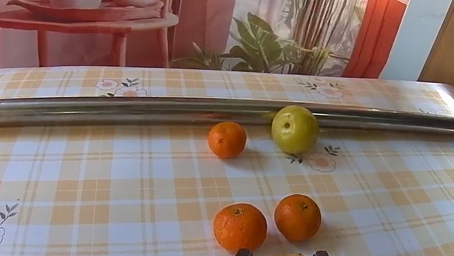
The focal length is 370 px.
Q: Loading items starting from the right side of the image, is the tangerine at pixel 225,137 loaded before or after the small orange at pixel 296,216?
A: after
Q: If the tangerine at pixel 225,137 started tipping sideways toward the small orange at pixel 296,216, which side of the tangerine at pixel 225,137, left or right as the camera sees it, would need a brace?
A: right
